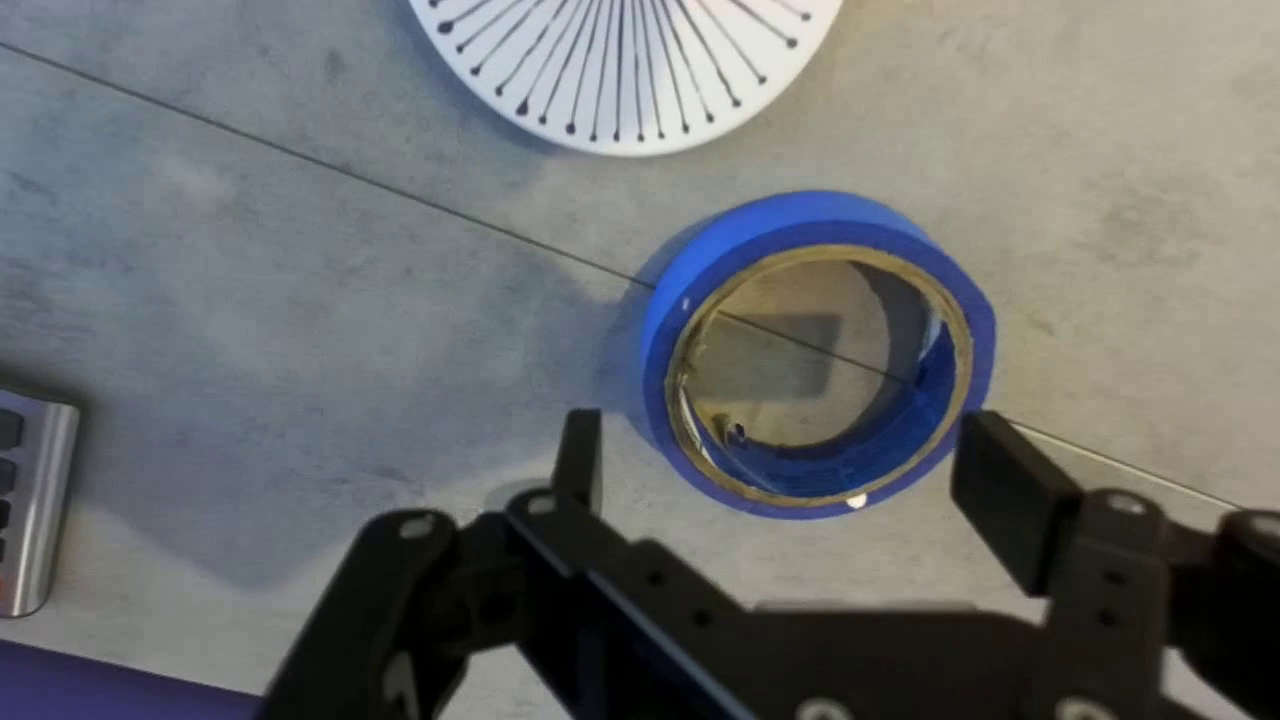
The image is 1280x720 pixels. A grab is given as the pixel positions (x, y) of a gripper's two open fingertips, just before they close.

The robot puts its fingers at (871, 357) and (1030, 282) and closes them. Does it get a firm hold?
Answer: Yes

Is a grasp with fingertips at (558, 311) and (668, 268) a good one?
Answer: No

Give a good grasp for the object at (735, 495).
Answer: [[627, 425], [726, 384]]

